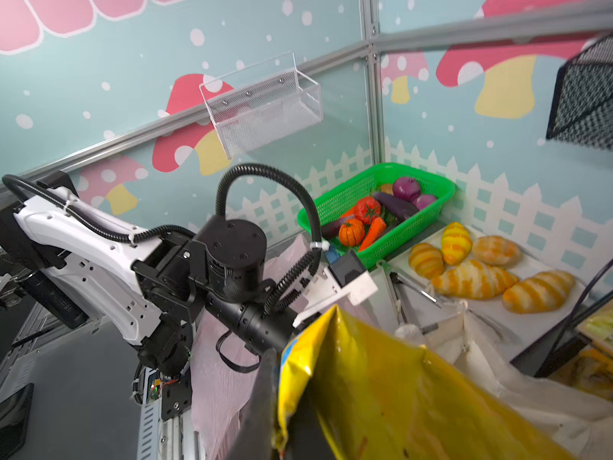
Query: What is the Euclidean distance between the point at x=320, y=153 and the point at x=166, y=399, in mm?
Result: 723 mm
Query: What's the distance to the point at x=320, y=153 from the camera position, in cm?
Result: 83.4 cm
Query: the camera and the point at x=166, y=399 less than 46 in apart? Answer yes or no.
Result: yes
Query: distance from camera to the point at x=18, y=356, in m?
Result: 0.687 m
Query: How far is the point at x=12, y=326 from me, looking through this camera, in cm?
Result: 80.7 cm
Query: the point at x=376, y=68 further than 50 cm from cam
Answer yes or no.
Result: yes
